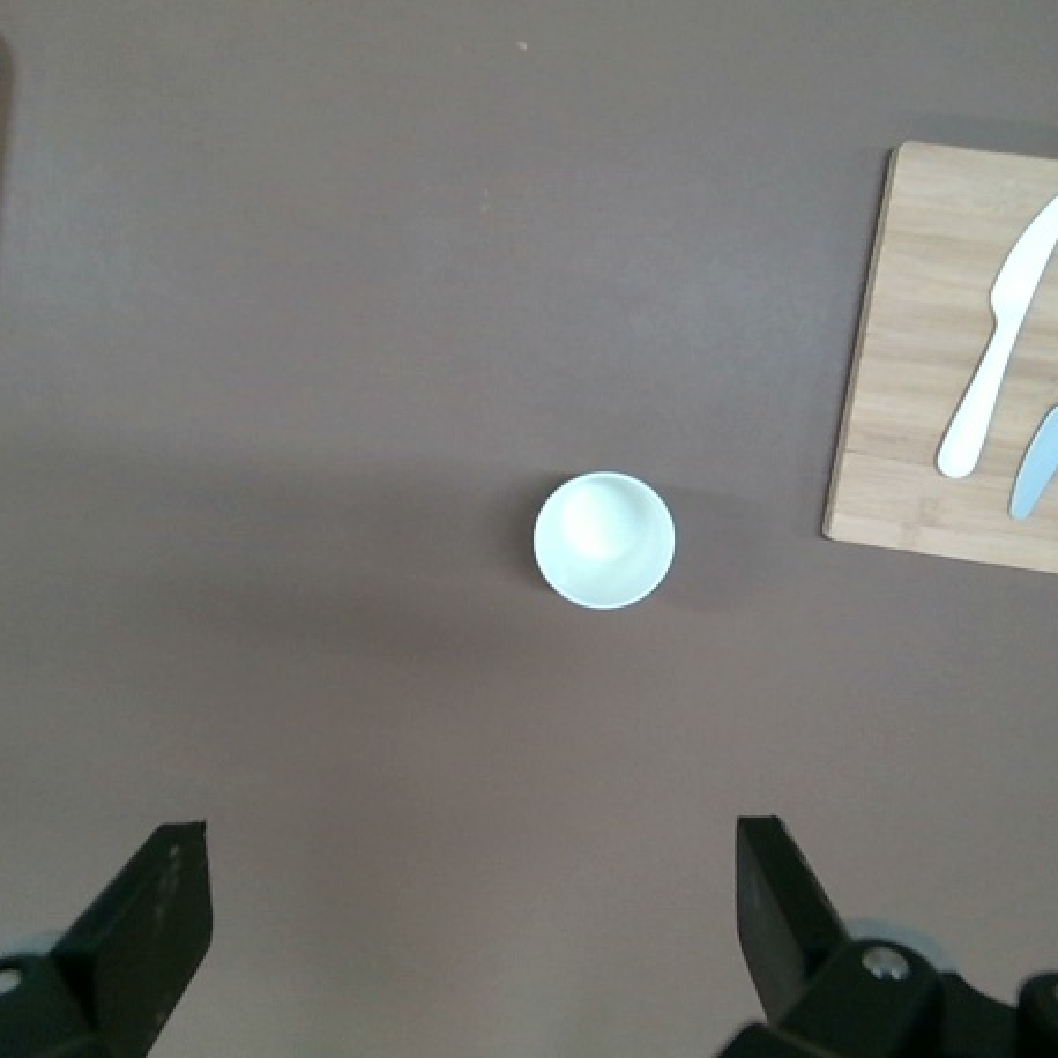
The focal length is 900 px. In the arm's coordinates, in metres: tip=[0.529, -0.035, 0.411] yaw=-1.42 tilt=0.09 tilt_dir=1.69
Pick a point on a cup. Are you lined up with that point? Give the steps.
Cup: pixel (606, 532)
Spot straight below the gripper: (562, 534)
Error right in the image ≈ 0.026 m
Error up in the image ≈ 0.000 m
Image right, in the arm's axes = (cos(yaw), sin(yaw)) = (cos(-1.42), sin(-1.42)) = (0.150, -0.989)
Image up, in the arm's axes = (-sin(yaw), cos(yaw)) = (0.989, 0.150)
Move = error right * image right + error up * image up = 0.026 * (0.150, -0.989) + 0.000 * (0.989, 0.150) = (0.004, -0.026) m
New position = tip + move = (0.529, -0.035) + (0.004, -0.026) = (0.533, -0.061) m
Distance to move = sqrt(0.004^2 + (-0.026)^2) = 0.026 m
Lined up (within 0.02 m)? 0.026 >= 0.02, so no
